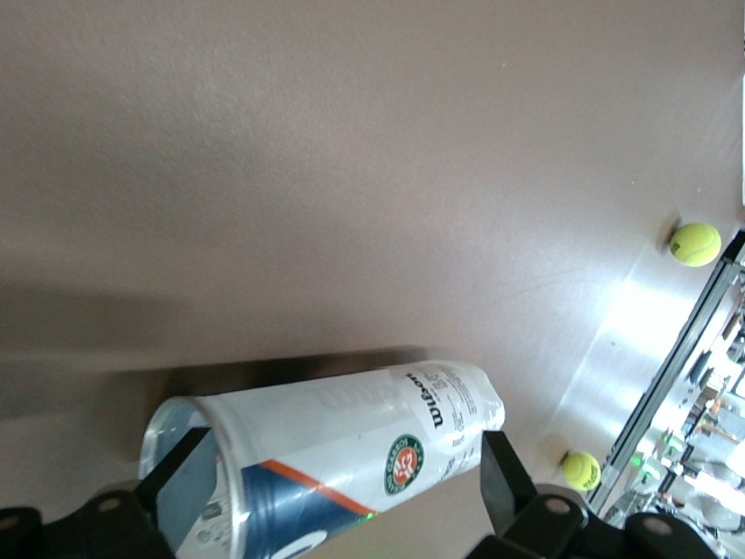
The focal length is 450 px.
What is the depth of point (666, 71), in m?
0.423
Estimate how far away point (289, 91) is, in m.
0.174
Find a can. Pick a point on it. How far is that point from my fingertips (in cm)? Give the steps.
Where the fingertips would meet: pixel (347, 455), depth ≈ 16.4 cm
Can: pixel (350, 443), depth ≈ 19.1 cm
Ahead = object depth − fingertip depth = 19.1 − 16.4 = 2.7 cm
Right of the fingertips ≈ 0.0 cm
Down from the fingertips ≈ 0.5 cm
Total distance = √(ahead² + right² + down²) = √(2.7² + 0.0² + 0.5²) = 2.7 cm
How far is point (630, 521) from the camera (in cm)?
9.9
